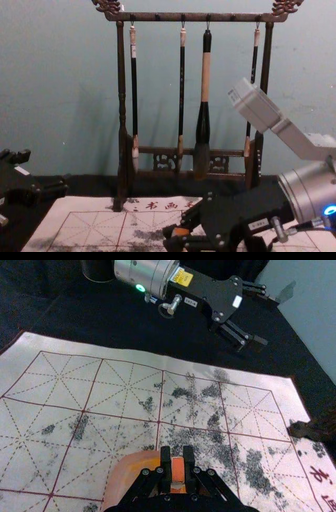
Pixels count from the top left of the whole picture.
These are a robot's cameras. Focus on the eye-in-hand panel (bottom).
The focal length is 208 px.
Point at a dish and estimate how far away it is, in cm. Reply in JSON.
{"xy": [121, 471], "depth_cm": 21.6}
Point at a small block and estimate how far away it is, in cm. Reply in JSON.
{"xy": [178, 471], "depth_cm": 15.0}
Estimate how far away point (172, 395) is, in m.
0.312
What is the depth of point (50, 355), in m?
0.321
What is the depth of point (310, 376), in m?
0.418
